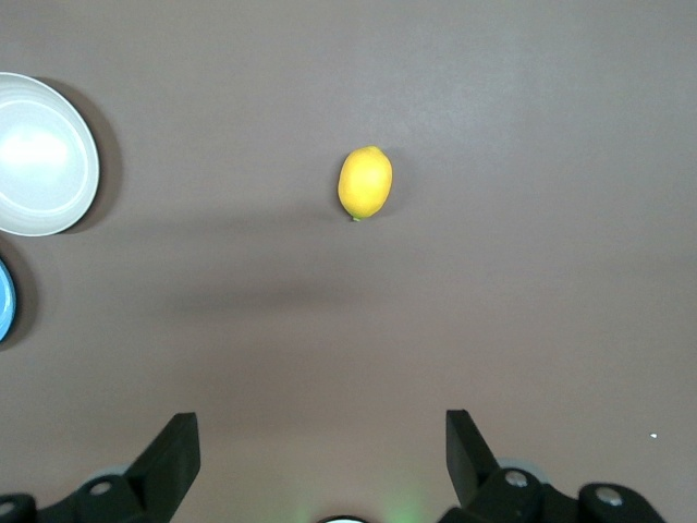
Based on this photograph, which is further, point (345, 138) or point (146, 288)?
point (146, 288)

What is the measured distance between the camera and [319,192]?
550 millimetres

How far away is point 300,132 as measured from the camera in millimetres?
531

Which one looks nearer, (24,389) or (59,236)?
(59,236)

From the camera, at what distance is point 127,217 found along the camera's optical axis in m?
0.564

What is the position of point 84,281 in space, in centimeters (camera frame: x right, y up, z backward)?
(-37.6, -2.6, -58.9)

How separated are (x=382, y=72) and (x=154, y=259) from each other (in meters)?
0.391

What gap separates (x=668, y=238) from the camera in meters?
0.553

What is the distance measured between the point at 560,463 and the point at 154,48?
81.5cm

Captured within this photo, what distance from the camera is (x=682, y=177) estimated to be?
53.3 cm

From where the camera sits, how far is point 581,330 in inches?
23.22

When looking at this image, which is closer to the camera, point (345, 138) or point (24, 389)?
point (345, 138)

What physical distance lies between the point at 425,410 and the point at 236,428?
0.289 meters

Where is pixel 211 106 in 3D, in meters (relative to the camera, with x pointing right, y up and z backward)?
(-0.175, 0.197, -0.525)

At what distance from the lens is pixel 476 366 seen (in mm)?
607

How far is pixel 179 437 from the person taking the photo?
0.433 feet

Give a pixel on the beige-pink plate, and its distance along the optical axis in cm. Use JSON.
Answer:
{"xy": [38, 153], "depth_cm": 53.9}

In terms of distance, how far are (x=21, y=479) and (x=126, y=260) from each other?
0.430 metres
